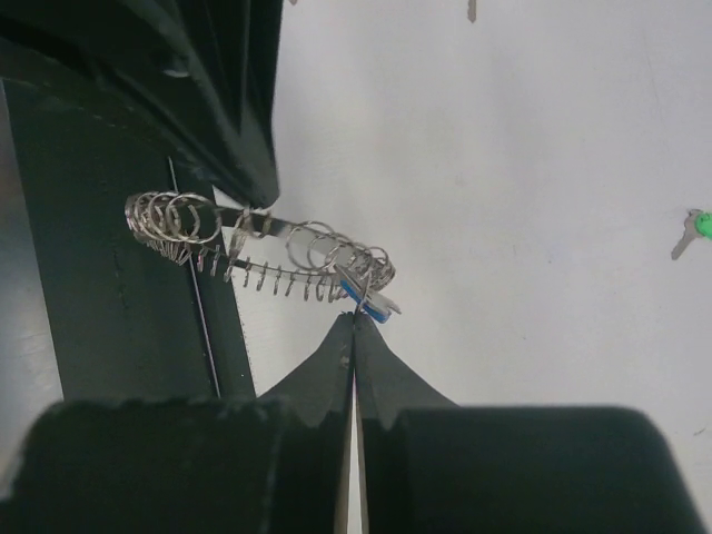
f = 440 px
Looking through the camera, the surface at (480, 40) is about 42.0 cm away.
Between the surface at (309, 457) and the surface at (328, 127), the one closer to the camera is the surface at (309, 457).
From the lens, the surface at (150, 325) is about 39.3 cm away.
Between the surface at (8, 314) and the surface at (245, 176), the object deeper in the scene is the surface at (8, 314).
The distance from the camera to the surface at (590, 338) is 41.9 cm.
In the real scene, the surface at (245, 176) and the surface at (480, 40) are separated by 36.9 cm, point to point.
